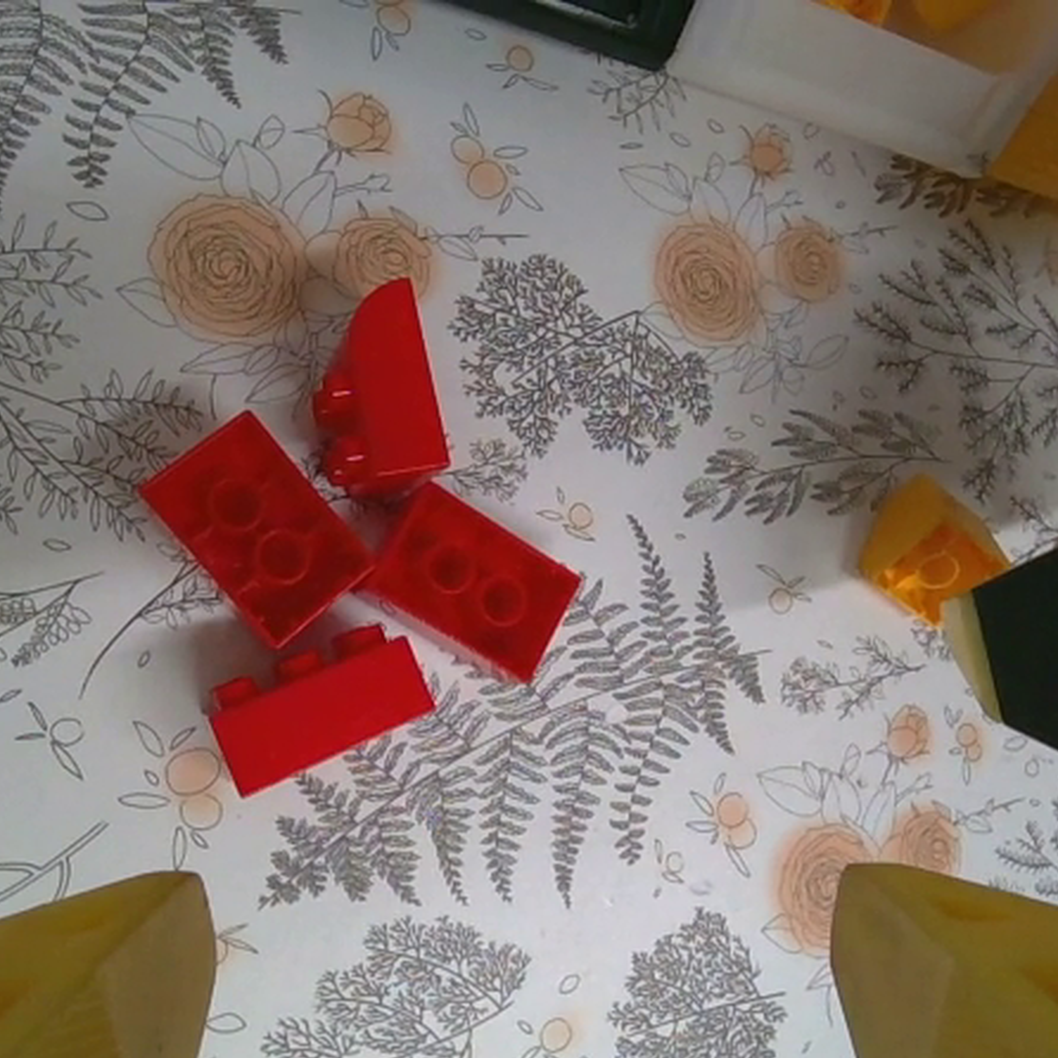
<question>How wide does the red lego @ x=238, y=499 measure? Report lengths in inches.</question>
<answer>1.2in</answer>
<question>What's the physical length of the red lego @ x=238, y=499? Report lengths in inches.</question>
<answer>1.9in</answer>
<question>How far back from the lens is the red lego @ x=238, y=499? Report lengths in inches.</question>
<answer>8.5in</answer>
